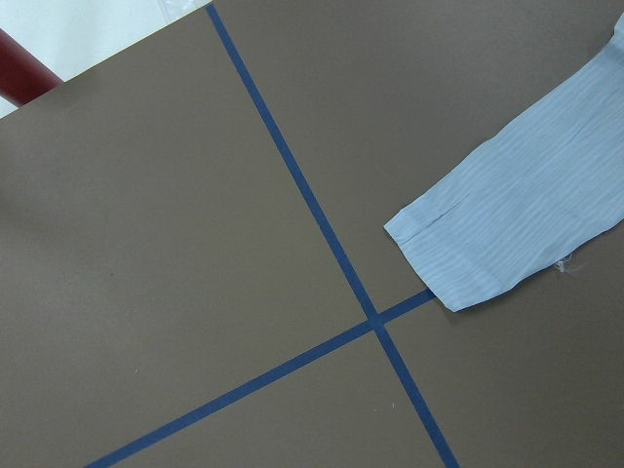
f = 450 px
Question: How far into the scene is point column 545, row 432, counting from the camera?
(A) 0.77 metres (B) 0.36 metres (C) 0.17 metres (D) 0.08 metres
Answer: B

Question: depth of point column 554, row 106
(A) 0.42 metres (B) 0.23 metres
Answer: A

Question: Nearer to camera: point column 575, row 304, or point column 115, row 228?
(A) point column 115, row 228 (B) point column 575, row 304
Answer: B

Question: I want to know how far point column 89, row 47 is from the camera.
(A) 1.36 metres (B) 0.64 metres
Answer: B

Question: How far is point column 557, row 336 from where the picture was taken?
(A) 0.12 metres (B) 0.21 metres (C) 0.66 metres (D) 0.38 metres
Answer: D

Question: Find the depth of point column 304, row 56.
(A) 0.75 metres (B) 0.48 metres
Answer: B

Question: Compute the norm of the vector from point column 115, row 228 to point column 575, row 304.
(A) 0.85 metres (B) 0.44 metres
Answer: B

